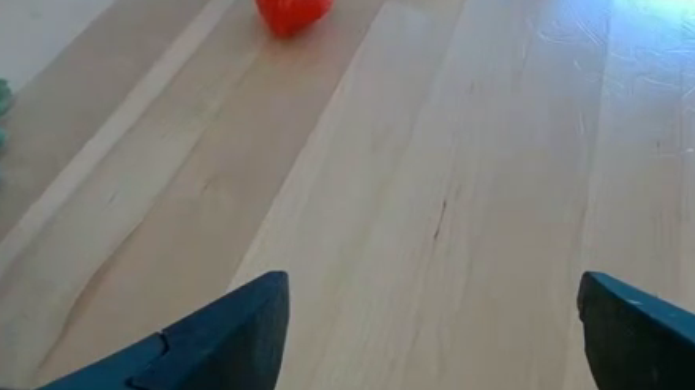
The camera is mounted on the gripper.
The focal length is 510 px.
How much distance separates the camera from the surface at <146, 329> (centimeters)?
I'd say 19.7 cm.

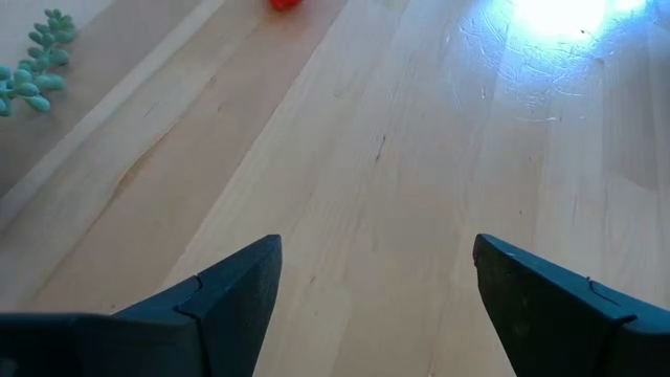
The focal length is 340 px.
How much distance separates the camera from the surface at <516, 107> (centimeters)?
I'd say 27.2 cm.

